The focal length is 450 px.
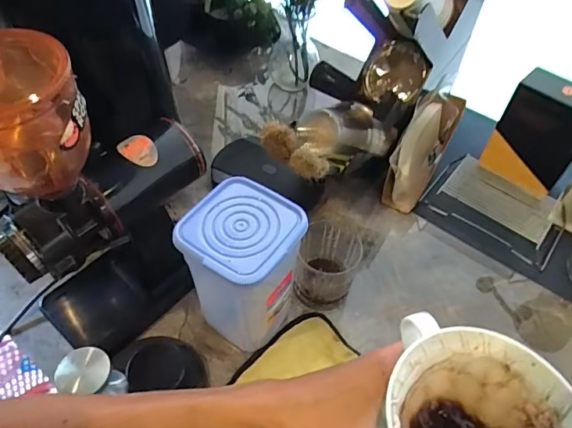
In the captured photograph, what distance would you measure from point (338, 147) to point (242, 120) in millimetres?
510

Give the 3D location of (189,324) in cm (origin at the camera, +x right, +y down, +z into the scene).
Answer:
(-12.3, 14.0, 57.1)

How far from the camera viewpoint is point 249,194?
45.4cm

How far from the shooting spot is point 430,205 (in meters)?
0.692

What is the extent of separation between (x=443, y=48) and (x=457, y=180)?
195mm

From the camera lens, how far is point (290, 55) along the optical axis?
83.6 cm

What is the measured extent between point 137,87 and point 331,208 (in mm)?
347

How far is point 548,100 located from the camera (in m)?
0.624

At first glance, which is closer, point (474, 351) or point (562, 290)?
point (474, 351)

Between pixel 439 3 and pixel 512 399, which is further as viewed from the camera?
pixel 439 3

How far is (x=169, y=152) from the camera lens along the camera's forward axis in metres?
0.489

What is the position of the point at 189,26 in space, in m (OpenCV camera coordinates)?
(-0.211, -0.410, 0.981)

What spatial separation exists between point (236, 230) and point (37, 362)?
1.045 ft

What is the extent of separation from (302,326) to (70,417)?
0.307 m

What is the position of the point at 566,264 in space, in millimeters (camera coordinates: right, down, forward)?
(407, 73, 651)

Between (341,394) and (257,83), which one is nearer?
(341,394)

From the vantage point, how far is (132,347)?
541mm

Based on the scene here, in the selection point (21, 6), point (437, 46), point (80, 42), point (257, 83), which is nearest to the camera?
point (21, 6)

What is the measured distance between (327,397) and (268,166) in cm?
45.4

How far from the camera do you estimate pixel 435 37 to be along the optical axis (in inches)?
25.07

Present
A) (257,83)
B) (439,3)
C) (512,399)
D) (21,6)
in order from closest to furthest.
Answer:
1. (512,399)
2. (21,6)
3. (439,3)
4. (257,83)

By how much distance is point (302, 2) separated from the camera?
75.5cm

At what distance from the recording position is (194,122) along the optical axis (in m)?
0.785
